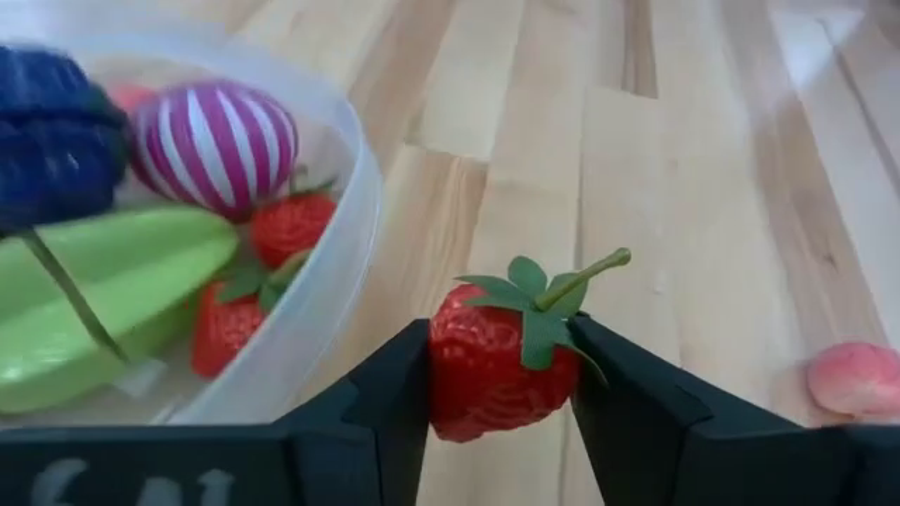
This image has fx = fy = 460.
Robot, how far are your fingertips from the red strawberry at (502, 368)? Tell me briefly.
Close to 23mm.
